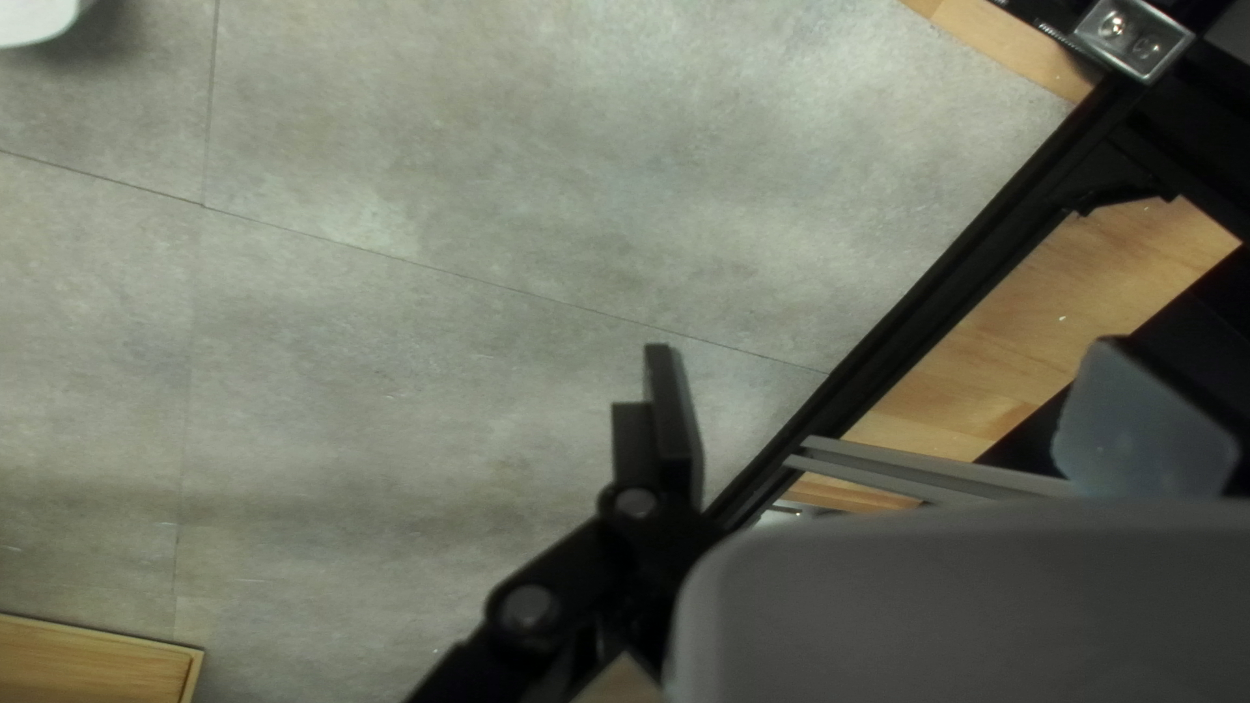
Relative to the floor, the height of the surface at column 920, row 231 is 0.0 centimeters.
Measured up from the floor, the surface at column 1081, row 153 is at 1.6 centimeters.
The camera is 24.8 centimeters above the floor.
